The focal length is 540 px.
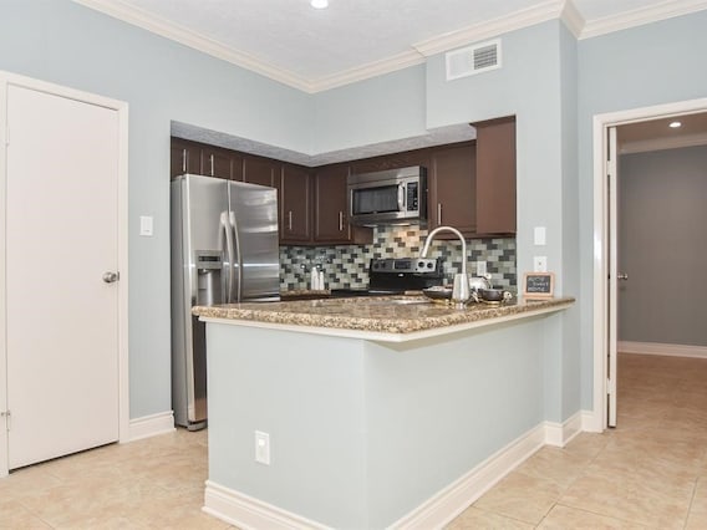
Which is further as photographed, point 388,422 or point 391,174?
point 391,174

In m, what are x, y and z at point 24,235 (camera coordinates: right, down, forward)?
(-1.75, -0.16, 2.93)

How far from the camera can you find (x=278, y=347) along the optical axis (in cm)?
216

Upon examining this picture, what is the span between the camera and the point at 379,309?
2.28 m

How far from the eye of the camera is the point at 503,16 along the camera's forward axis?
3.47 meters

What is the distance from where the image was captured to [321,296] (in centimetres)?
480

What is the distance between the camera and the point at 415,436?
214 cm

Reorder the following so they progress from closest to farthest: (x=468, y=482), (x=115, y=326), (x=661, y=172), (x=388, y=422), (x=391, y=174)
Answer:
(x=388, y=422) < (x=468, y=482) < (x=115, y=326) < (x=391, y=174) < (x=661, y=172)

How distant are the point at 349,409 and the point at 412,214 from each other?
2.74 meters

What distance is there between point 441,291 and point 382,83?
235 cm

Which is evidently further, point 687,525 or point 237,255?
point 237,255

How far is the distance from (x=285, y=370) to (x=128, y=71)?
2377 millimetres

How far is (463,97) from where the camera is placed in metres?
3.77

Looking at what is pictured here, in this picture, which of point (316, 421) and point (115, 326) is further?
point (115, 326)

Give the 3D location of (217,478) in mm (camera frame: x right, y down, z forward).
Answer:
(-597, 936, 2389)

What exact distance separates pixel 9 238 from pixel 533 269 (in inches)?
118

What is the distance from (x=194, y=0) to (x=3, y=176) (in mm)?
1477

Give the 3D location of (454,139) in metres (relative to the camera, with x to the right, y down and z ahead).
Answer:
(0.81, -0.99, 4.27)

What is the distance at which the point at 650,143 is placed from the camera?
253 inches

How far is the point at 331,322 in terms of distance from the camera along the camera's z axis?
1910mm

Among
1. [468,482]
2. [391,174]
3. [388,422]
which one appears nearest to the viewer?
[388,422]

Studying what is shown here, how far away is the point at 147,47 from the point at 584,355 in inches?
139

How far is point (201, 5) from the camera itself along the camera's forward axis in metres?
3.33
